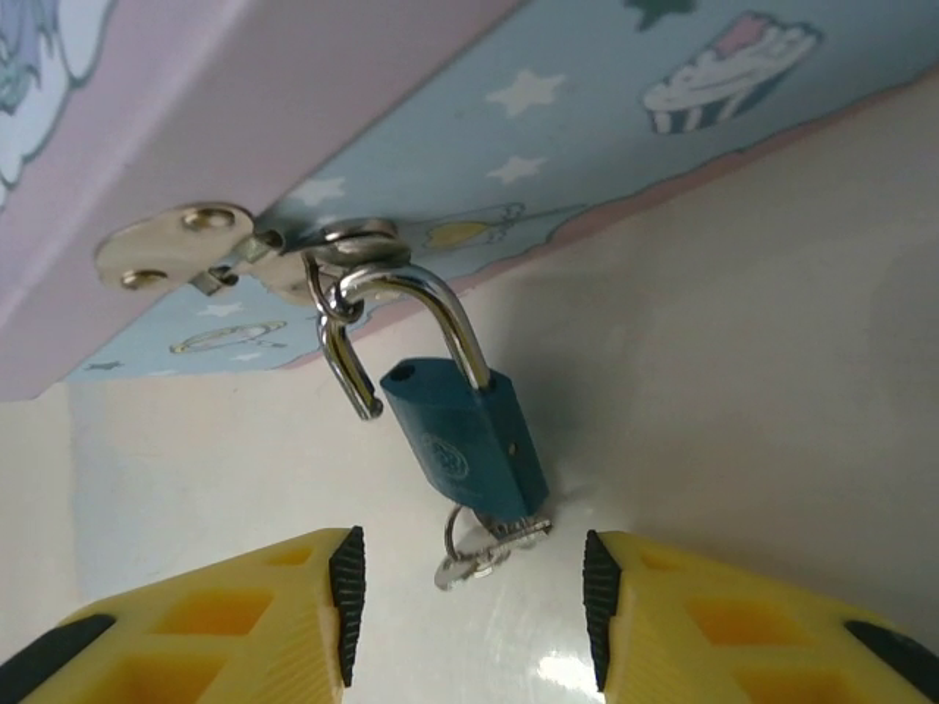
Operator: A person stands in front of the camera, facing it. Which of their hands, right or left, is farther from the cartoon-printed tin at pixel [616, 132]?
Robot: Right
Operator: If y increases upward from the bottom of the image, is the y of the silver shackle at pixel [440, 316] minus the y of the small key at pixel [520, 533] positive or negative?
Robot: Positive
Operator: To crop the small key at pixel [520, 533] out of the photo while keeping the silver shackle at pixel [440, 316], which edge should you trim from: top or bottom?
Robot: Bottom
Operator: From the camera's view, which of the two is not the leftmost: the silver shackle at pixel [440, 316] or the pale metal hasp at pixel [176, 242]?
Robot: The silver shackle
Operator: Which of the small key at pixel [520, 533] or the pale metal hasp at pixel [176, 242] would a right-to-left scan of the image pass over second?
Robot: The pale metal hasp
